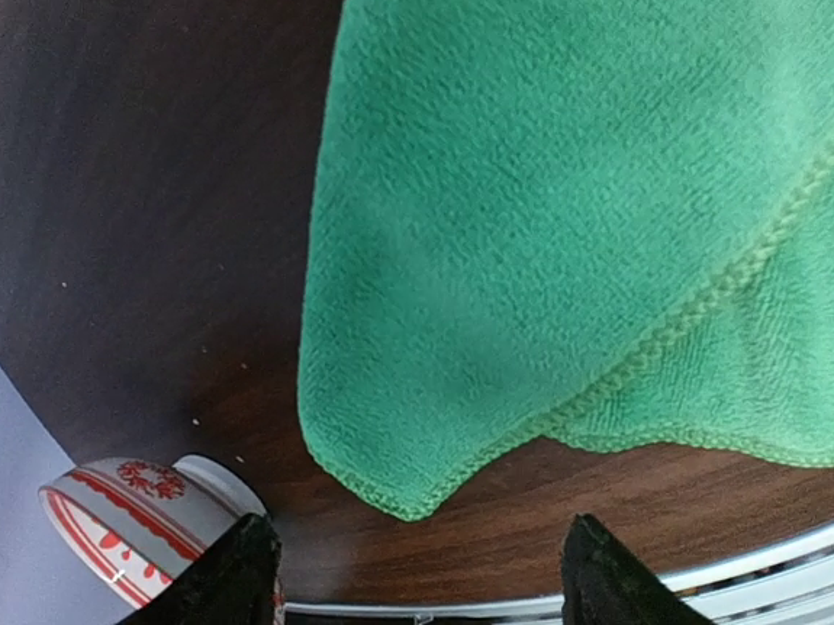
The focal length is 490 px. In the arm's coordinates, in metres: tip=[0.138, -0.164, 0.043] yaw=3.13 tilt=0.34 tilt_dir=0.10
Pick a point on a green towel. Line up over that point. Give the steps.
Green towel: pixel (588, 215)
Going straight down, the gripper lands at: (452, 462)
Offset right in the image ~ 0.021 m
Offset up in the image ~ 0.065 m
Image right, in the arm's axes = (cos(yaw), sin(yaw)) = (cos(3.13), sin(3.13)) = (-1.000, 0.012)
Image up, in the arm's axes = (-sin(yaw), cos(yaw)) = (-0.012, -1.000)
Move = offset right * image right + offset up * image up = 0.021 * (-1.000, 0.012) + 0.065 * (-0.012, -1.000) = (-0.022, -0.065) m
Target = tip + move = (0.138, -0.164) + (-0.022, -0.065) = (0.116, -0.229) m
Distance to move = sqrt((-0.022)**2 + (-0.065)**2) = 0.069 m
Lined up to begin with (within 0.02 m)? 0.069 >= 0.02, so no
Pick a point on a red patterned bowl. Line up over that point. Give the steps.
Red patterned bowl: pixel (135, 516)
Going straight down, the gripper lands at: (452, 462)
Offset right in the image ~ -0.086 m
Offset up in the image ~ -0.026 m
Image right, in the arm's axes = (cos(yaw), sin(yaw)) = (cos(3.13), sin(3.13)) = (-1.000, 0.012)
Image up, in the arm's axes = (-sin(yaw), cos(yaw)) = (-0.012, -1.000)
Move = offset right * image right + offset up * image up = -0.086 * (-1.000, 0.012) + (-0.026) * (-0.012, -1.000) = (0.086, 0.025) m
Target = tip + move = (0.138, -0.164) + (0.086, 0.025) = (0.224, -0.139) m
Distance to move = sqrt(0.086**2 + 0.025**2) = 0.090 m
Lined up to begin with (within 0.02 m)? 0.090 >= 0.02, so no
